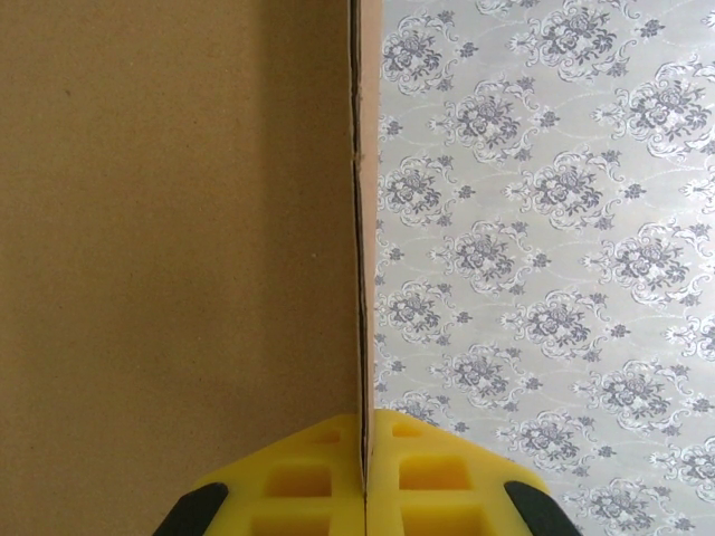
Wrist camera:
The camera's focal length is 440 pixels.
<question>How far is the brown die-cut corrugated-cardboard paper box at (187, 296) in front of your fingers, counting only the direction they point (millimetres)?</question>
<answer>Approx. 37 mm</answer>
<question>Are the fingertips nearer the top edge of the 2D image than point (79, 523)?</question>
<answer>Yes</answer>
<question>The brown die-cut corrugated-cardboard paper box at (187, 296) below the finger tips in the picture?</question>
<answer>No</answer>
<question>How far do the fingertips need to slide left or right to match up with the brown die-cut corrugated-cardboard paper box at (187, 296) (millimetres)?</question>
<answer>49 mm left</answer>
